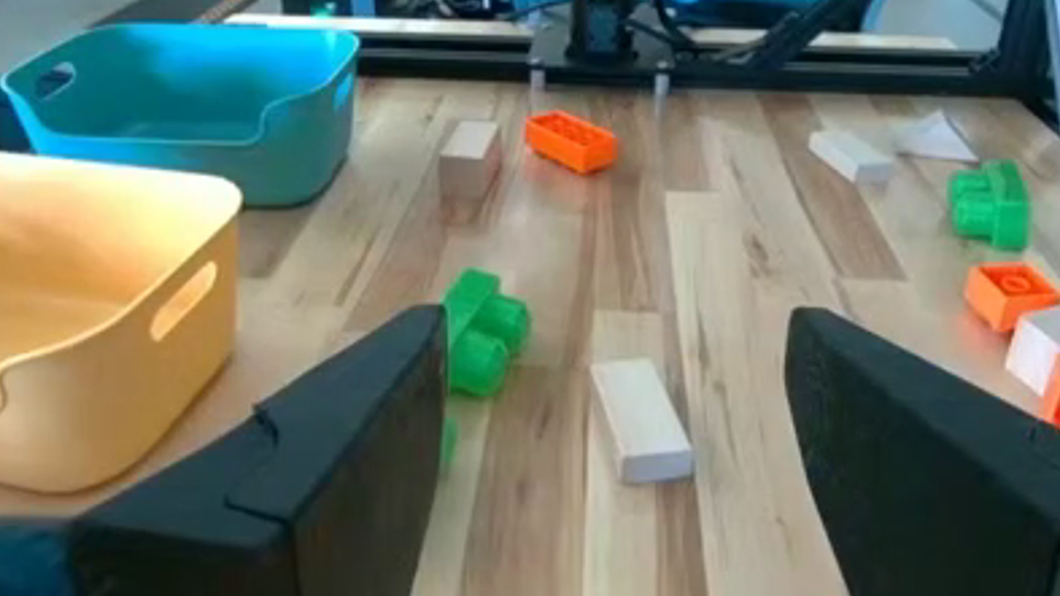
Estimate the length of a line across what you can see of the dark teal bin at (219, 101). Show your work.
Actual size ≈ 21.0 cm
Edge pixels: (8, 97), (352, 121)
Apparent size = √((352 − 8)² + (121 − 97)²) = 345 px
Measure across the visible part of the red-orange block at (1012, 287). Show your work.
Actual size ≈ 4.0 cm
Edge pixels: (971, 309), (1040, 273)
Apparent size = √((1040 − 971)² + (309 − 273)²) = 78 px
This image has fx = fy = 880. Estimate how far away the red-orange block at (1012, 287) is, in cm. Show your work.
Distance = focal length × actual size / apparent size = 880 × 4.0 / 78 = 45.1 cm
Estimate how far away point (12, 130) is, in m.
0.59
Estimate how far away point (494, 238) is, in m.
0.53
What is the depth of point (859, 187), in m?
0.60
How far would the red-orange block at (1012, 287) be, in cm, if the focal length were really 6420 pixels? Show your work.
Distance = focal length × actual size / apparent size = 6420 × 4.0 / 78 = 329.2 cm
